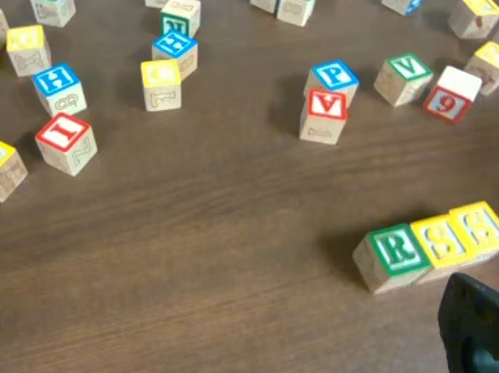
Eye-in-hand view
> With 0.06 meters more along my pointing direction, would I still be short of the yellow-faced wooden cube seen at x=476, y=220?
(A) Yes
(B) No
(A)
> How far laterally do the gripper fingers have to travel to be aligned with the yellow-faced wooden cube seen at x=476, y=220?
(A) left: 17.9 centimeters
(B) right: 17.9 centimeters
(B)
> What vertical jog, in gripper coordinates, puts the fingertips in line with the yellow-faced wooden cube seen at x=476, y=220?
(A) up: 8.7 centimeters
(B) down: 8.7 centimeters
(B)
